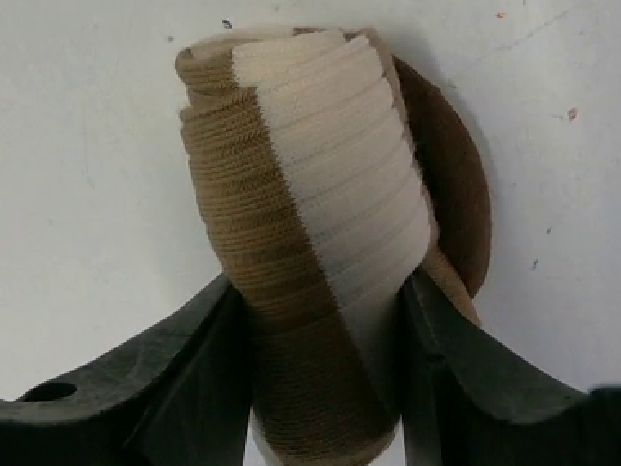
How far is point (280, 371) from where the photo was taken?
0.390 feet

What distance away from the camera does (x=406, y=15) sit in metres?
0.132

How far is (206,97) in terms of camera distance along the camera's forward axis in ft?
0.343

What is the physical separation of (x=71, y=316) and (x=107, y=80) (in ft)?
0.230

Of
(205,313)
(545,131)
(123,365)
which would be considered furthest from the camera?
(545,131)

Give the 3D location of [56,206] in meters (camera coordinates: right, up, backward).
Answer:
(-0.063, 0.007, -0.165)

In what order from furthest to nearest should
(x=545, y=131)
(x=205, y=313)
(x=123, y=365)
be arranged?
1. (x=545, y=131)
2. (x=205, y=313)
3. (x=123, y=365)

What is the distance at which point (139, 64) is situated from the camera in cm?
14.3

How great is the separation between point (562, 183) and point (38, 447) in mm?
128

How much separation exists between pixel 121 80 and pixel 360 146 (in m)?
0.067

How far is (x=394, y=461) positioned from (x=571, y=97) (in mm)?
120

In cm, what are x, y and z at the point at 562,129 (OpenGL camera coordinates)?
(5.7, 2.3, -14.0)

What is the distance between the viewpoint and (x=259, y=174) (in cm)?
10.5

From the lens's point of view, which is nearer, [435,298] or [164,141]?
[435,298]

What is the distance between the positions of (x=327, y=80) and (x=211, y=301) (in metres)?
0.044

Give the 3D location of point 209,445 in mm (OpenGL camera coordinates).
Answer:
(-15, -32, -99)

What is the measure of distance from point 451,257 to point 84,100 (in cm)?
9.2

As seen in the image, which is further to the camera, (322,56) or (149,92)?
(149,92)

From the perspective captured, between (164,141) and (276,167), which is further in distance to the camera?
(164,141)

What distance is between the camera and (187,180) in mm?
157

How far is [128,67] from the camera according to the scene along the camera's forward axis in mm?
144

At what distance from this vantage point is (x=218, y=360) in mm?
103

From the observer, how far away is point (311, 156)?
10.3 cm
